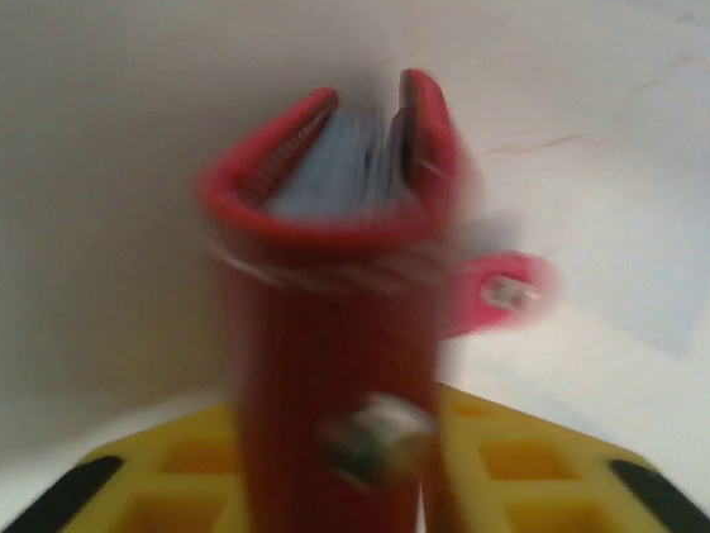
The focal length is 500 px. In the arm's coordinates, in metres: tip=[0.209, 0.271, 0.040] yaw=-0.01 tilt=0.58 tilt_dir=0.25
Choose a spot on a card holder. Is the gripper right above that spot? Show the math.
Card holder: pixel (334, 307)
Where the gripper would land: (305, 345)
Error right in the picture ~ -0.011 m (as if seen from straight overhead; perspective puts the point's pixel right of the landing spot)
Error up in the picture ~ 0.029 m
Picture right, in the arm's axes = (cos(yaw), sin(yaw)) = (cos(-0.01), sin(-0.01)) = (1.000, -0.010)
Picture up, in the arm's axes = (-sin(yaw), cos(yaw)) = (0.010, 1.000)
Move = error right * picture right + error up * picture up = -0.011 * (1.000, -0.010) + 0.029 * (0.010, 1.000) = (-0.011, 0.029) m
Goal = tip + move = (0.209, 0.271) + (-0.011, 0.029) = (0.198, 0.300) m
Distance to move = sqrt((-0.011)**2 + 0.029**2) = 0.031 m
Lined up (within 0.02 m)? 0.031 >= 0.02, so no
